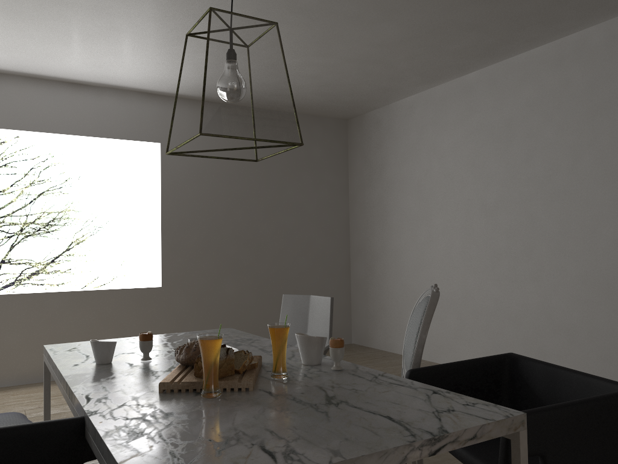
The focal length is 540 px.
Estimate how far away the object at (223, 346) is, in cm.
206.3
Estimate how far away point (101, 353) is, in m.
1.89
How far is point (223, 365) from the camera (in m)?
1.51
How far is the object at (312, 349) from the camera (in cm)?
187.4
